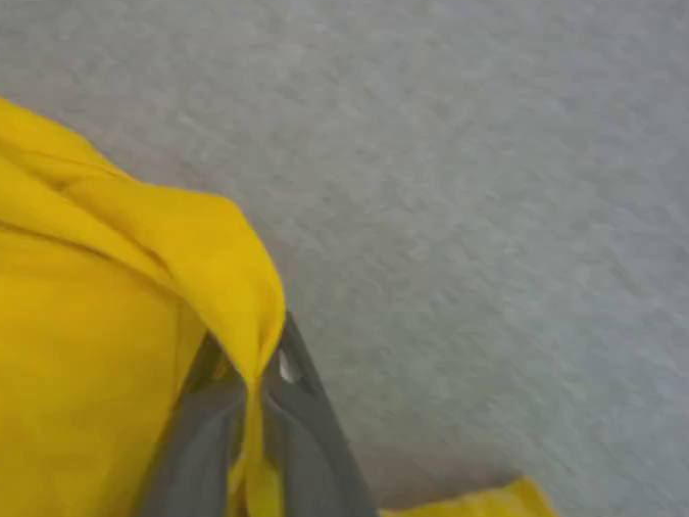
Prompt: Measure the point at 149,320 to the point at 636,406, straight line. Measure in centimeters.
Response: It's about 10.7cm.

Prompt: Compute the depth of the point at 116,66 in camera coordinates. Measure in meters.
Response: Roughly 0.100m from the viewpoint.

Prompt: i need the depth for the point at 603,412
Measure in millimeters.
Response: Maybe 122mm.

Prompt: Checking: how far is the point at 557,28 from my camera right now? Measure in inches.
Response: Roughly 4.9in.

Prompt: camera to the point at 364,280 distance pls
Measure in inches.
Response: The camera is 4.4in from the point at 364,280.

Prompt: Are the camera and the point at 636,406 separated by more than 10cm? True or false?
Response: true

